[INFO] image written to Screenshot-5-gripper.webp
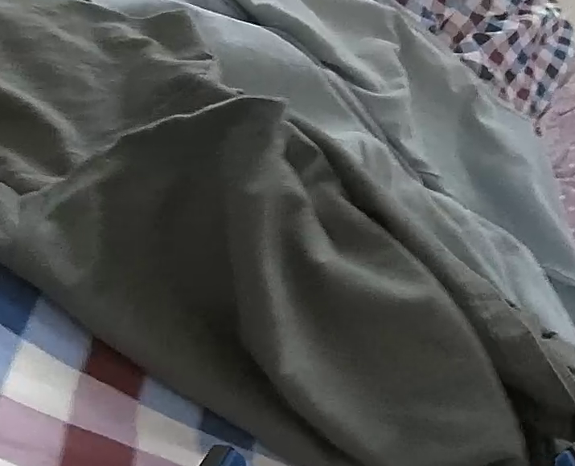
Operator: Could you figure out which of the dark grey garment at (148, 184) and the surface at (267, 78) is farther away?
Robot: the surface at (267, 78)
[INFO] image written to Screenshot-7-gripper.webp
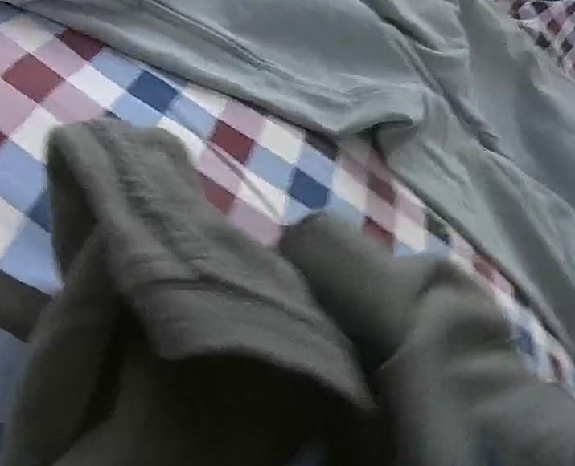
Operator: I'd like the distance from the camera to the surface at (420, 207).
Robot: 13.1 inches
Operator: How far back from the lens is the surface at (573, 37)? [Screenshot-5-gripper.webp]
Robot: 32.3 inches
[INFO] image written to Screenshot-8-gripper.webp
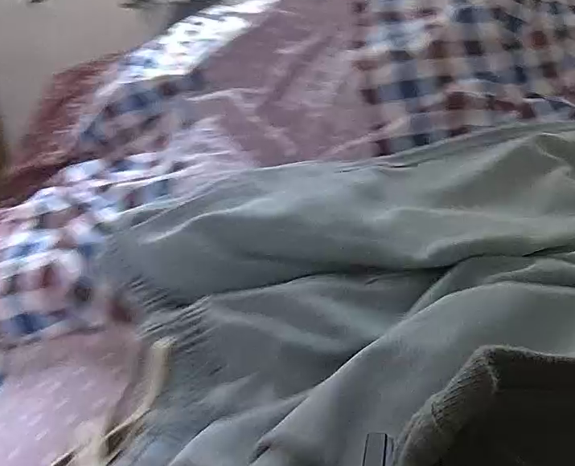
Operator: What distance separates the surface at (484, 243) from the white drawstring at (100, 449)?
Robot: 13.2 inches
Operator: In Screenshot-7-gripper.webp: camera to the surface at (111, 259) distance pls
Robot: 4.3 inches
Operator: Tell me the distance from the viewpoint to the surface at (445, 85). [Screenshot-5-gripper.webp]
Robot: 22.7 inches
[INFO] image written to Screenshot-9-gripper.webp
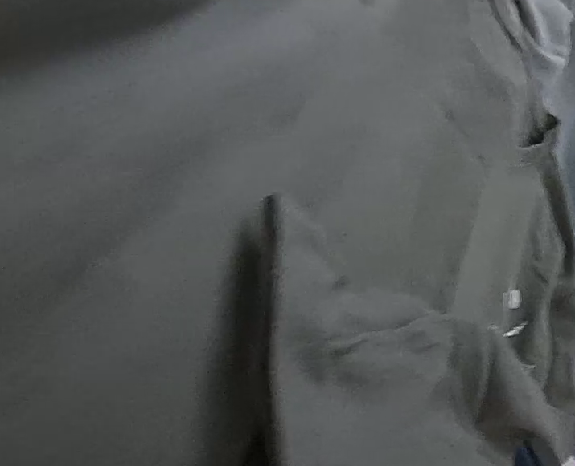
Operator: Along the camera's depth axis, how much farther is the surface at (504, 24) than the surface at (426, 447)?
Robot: 5.3 inches
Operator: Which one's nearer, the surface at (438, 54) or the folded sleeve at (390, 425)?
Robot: the folded sleeve at (390, 425)
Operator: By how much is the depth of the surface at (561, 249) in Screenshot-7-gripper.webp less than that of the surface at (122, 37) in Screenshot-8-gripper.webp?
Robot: 25.4 inches
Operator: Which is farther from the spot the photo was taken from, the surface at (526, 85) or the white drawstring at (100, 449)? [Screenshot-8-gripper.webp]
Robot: the surface at (526, 85)
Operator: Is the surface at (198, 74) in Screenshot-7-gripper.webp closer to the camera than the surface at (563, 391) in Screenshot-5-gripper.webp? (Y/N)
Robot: N
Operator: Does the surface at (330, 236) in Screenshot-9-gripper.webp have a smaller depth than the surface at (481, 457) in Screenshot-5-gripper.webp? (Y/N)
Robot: Y
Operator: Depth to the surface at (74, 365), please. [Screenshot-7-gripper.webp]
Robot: 4.5 inches
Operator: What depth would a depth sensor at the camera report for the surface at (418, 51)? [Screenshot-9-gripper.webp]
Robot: 8.5 inches
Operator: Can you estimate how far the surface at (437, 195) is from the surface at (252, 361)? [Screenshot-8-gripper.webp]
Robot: 9.4 inches
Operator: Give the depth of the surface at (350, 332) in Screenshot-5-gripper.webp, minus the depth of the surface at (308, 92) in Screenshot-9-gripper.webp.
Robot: 2.5 inches
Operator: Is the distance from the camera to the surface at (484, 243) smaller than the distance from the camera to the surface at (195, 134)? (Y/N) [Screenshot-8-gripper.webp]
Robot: Y
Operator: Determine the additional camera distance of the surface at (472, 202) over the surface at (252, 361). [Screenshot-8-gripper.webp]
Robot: 4.1 inches
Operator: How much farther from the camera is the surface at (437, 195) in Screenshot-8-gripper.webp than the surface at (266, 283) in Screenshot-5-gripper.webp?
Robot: 10.8 inches
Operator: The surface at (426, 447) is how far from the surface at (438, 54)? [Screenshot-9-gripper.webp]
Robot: 7.3 inches
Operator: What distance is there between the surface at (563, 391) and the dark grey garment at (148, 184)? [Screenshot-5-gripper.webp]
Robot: 8.2 inches
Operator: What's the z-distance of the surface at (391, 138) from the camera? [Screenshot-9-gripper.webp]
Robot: 7.4 inches
